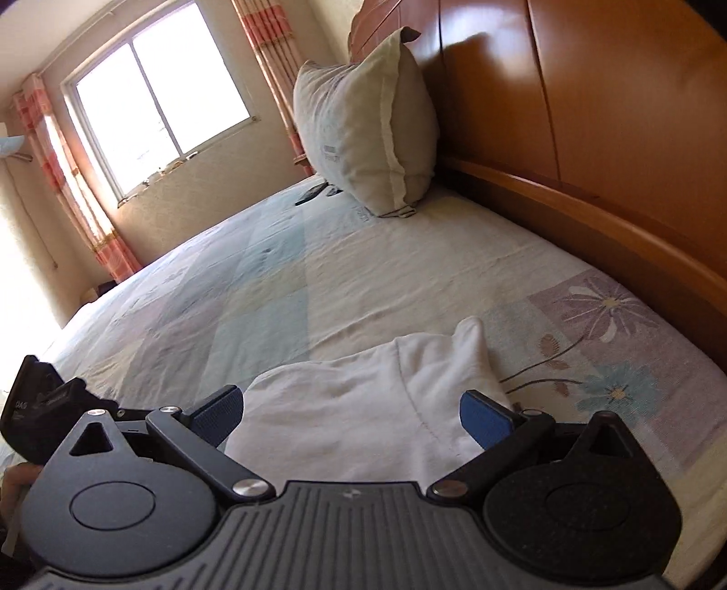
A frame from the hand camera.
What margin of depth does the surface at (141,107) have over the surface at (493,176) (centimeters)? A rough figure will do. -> Around 149 centimetres.
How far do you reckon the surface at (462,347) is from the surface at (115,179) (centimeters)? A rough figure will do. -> Around 303 centimetres.
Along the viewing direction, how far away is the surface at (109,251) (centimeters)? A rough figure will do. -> Around 220 centimetres.
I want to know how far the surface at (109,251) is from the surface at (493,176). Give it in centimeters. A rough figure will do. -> Around 281 centimetres.
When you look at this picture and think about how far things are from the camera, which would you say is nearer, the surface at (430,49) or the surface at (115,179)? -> The surface at (430,49).
